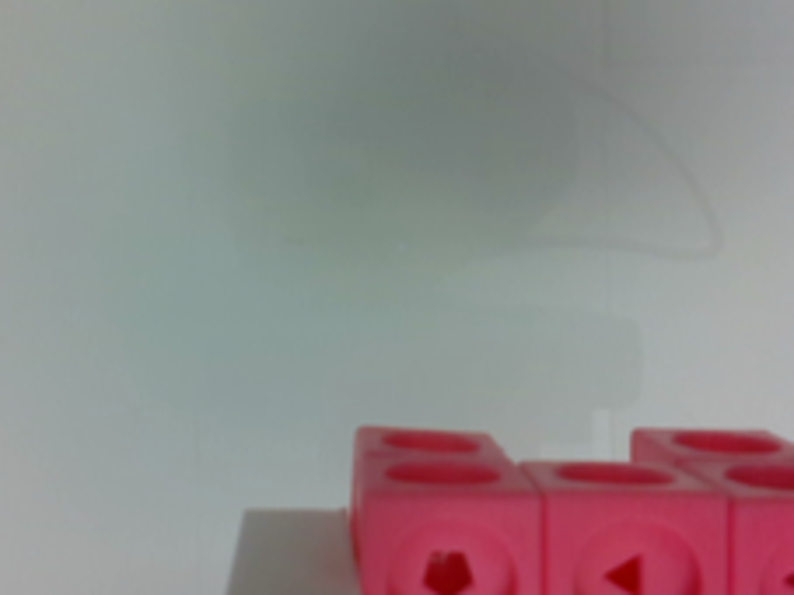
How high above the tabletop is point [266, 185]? Approx. 0 millimetres
